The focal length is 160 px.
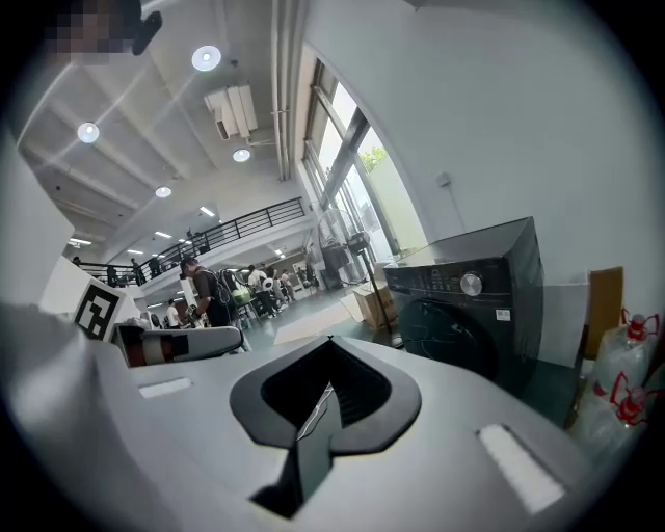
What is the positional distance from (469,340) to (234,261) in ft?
19.763

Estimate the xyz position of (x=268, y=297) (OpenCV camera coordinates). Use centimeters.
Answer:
(-188.1, 101.9, 423.5)

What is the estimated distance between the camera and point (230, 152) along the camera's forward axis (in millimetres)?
3682

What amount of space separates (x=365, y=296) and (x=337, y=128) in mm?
2688

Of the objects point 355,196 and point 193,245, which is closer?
point 355,196

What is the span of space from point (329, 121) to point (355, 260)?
299.3cm

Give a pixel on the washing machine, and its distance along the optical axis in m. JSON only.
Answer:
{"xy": [473, 302], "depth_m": 0.345}

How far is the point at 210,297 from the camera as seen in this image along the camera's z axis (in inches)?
47.48

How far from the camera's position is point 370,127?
65.31 inches

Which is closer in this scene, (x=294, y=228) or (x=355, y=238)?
(x=355, y=238)

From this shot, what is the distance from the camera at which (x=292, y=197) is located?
514.6 cm

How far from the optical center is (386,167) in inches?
69.79

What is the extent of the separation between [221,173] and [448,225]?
632.0cm

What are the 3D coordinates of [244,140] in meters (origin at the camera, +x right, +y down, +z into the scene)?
(-2.642, -3.579, 3.564)

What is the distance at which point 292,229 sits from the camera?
4.969 metres

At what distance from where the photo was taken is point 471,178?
2.376 feet

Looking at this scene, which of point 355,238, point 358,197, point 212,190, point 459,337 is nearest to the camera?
point 459,337

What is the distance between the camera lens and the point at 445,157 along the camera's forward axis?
82.1cm
